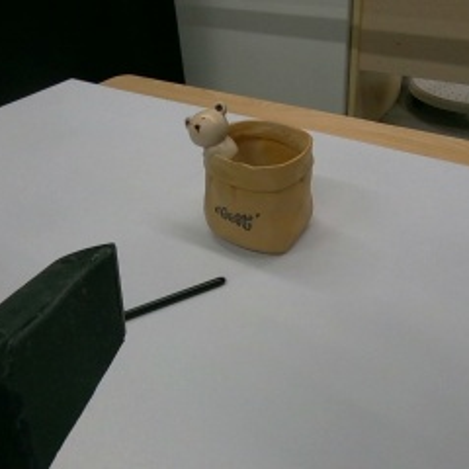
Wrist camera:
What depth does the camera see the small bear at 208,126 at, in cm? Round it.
28
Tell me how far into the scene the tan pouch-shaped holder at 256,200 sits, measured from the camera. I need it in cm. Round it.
29
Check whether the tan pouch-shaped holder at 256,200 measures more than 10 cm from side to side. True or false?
false
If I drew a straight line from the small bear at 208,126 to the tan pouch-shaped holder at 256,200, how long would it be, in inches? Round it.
2
